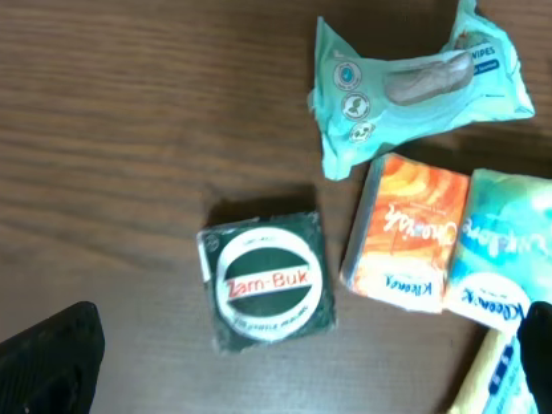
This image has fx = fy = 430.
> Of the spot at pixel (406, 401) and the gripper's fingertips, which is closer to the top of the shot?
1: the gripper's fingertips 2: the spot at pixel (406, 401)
1
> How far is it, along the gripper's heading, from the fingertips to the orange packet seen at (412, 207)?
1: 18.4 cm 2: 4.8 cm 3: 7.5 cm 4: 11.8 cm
4
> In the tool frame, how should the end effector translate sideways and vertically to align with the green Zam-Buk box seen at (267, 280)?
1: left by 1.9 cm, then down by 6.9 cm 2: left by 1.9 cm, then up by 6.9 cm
1
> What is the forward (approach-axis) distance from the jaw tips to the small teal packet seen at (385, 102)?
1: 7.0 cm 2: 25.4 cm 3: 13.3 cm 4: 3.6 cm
3
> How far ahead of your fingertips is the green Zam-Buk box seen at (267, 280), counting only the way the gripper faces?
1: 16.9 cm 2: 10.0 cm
2
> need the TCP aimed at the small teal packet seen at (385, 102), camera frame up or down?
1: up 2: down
1
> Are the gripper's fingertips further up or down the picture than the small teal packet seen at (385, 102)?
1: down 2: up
1
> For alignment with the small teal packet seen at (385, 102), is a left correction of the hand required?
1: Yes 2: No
2
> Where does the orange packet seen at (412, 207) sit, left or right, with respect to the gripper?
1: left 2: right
2
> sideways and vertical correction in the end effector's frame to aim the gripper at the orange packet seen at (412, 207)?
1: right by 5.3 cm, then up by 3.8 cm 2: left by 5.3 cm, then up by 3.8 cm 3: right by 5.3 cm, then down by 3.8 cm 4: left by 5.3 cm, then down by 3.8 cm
3
